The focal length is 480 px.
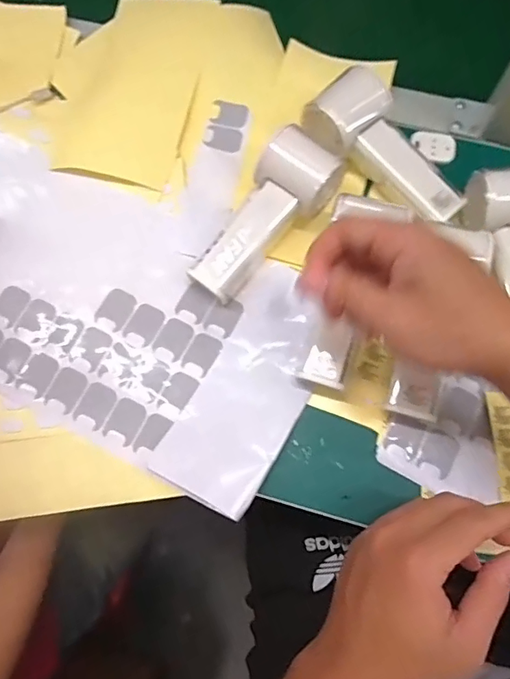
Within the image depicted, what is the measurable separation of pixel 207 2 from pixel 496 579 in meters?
0.537

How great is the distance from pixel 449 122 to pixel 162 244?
0.287 meters

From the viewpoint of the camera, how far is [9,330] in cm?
38.7

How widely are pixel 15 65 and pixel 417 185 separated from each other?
394 millimetres

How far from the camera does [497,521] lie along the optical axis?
266 mm

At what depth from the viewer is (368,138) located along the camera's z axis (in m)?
0.397

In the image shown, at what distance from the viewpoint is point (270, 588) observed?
0.505m

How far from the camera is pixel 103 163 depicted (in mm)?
425

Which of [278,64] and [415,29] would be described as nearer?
[278,64]

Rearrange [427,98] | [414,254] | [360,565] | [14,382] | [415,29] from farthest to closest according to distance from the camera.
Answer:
1. [415,29]
2. [427,98]
3. [14,382]
4. [360,565]
5. [414,254]

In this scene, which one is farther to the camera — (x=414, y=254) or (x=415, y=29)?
(x=415, y=29)

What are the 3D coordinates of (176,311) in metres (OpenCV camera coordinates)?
(-0.064, -0.023, 0.395)

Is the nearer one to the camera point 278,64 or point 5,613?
point 5,613

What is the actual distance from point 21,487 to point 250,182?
11.97 inches

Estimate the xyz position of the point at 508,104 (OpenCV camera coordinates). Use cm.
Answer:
(21.2, -19.6, 40.2)

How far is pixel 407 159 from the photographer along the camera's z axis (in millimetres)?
396

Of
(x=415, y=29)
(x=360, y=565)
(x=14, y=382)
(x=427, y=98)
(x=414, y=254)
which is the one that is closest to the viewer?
(x=414, y=254)

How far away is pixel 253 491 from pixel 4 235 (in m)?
0.297

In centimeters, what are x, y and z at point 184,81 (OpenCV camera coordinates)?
(-6.7, -24.4, 45.7)

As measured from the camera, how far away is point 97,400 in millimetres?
373

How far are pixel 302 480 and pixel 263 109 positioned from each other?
0.327 metres

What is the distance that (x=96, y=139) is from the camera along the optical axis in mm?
433

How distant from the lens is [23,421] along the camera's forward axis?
0.373m
